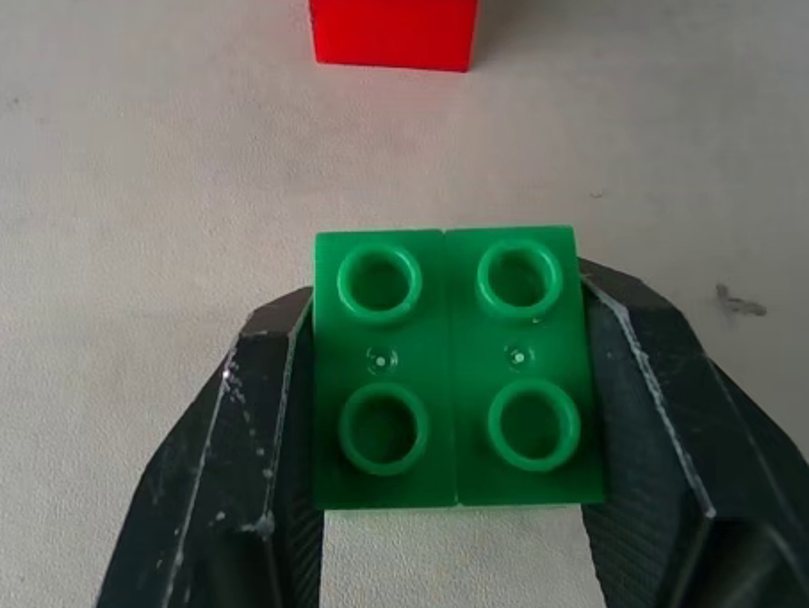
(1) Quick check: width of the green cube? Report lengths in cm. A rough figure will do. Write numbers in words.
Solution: Three centimetres.
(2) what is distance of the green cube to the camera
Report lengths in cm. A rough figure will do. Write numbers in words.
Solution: Eight centimetres.
